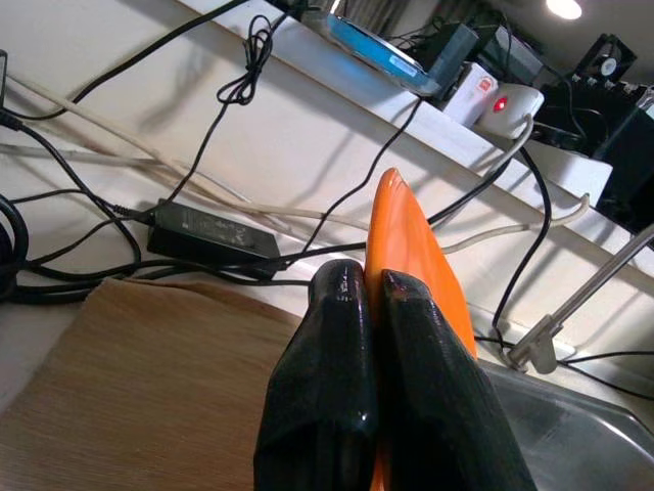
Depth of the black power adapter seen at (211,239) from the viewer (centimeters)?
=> 41.2 cm
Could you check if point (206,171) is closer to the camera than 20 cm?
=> no
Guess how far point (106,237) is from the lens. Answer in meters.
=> 0.374 m
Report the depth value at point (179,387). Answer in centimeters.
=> 28.9 cm
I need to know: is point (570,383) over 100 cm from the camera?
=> no
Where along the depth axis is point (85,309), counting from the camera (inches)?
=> 11.4 in
